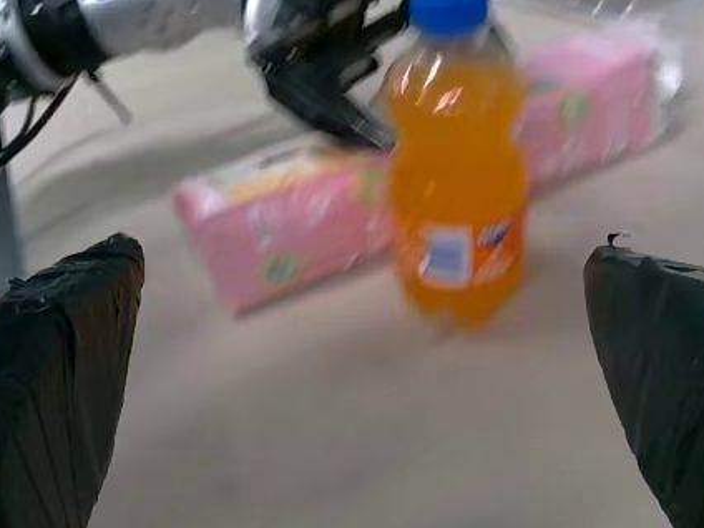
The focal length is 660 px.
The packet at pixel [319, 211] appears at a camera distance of 33 cm.
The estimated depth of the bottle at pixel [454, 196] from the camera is 27 cm.
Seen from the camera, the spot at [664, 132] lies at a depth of 40 cm.
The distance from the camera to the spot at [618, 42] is 38 cm.
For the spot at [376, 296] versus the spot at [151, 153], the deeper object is the spot at [151, 153].
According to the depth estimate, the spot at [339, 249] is 34 cm from the camera.
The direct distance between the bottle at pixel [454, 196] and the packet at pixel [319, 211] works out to 8 cm.
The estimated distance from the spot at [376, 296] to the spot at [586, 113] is 16 cm.
